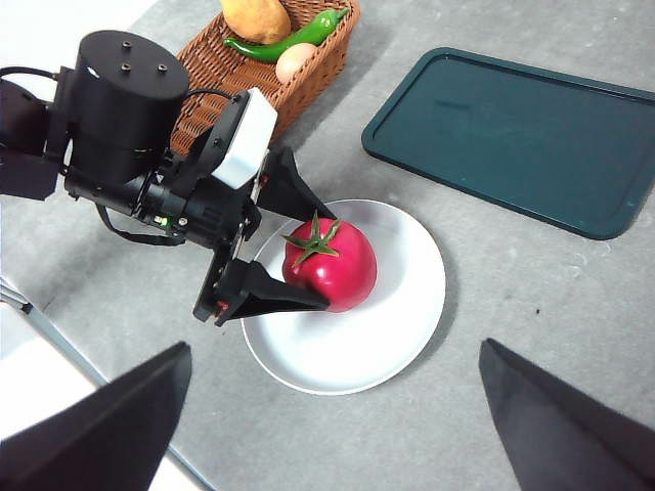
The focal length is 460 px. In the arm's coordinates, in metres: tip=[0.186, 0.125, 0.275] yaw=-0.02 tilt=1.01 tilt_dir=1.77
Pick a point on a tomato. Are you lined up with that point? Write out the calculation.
Tomato: pixel (331, 261)
Going straight down, the gripper lands at: (449, 486)
Error right in the image ~ -0.062 m
Error up in the image ~ 0.148 m
Image right, in the arm's axes = (cos(yaw), sin(yaw)) = (cos(-0.02), sin(-0.02)) = (1.000, -0.020)
Image up, in the arm's axes = (-sin(yaw), cos(yaw)) = (0.020, 1.000)
Move = error right * image right + error up * image up = -0.062 * (1.000, -0.020) + 0.148 * (0.020, 1.000) = (-0.059, 0.149) m
Target = tip + move = (0.186, 0.125) + (-0.059, 0.149) = (0.127, 0.274) m
Length of the move = sqrt((-0.059)**2 + 0.149**2) = 0.160 m
Lined up (within 0.02 m)? 0.160 >= 0.02, so no
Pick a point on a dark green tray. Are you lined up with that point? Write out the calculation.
Dark green tray: pixel (554, 147)
Going straight down, the gripper lands at: (449, 486)
Error right in the image ~ 0.133 m
Error up in the image ~ 0.274 m
Image right, in the arm's axes = (cos(yaw), sin(yaw)) = (cos(-0.02), sin(-0.02)) = (1.000, -0.020)
Image up, in the arm's axes = (-sin(yaw), cos(yaw)) = (0.020, 1.000)
Move = error right * image right + error up * image up = 0.133 * (1.000, -0.020) + 0.274 * (0.020, 1.000) = (0.138, 0.271) m
Target = tip + move = (0.186, 0.125) + (0.138, 0.271) = (0.324, 0.396) m
Length of the move = sqrt(0.138**2 + 0.271**2) = 0.304 m
Lined up (within 0.02 m)? 0.304 >= 0.02, so no
